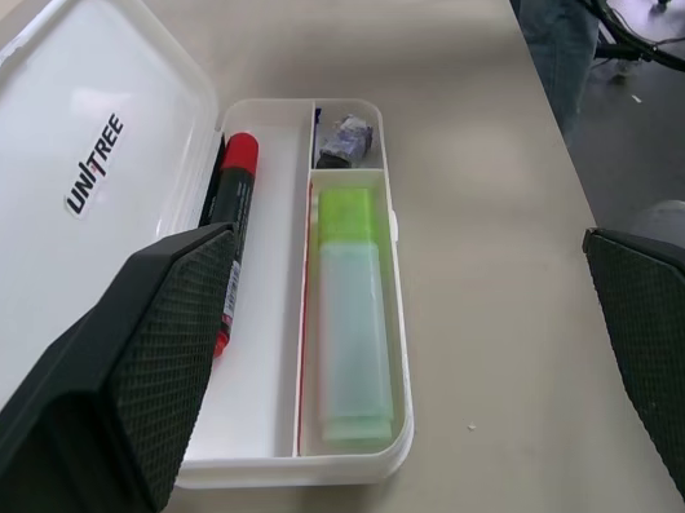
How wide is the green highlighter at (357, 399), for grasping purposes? I'd estimate 2.3 cm.
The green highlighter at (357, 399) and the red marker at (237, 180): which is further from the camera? The red marker is further away.
